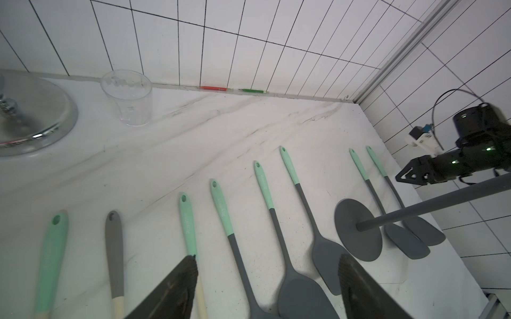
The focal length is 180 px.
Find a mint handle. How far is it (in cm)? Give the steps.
Position in the image: (219, 200)
Opposite edges: (212, 179), (230, 234)
Span in the image = sqrt((230 - 212)**2 + (234 - 179)**2) = 58 px
Physical span ~ 10.5 cm
Distance = focal length * physical span / span in the image = 180 * 10.5 / 58 = 32.6 cm
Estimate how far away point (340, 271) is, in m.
0.091
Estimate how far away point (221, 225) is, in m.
0.329
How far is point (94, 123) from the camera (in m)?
0.323
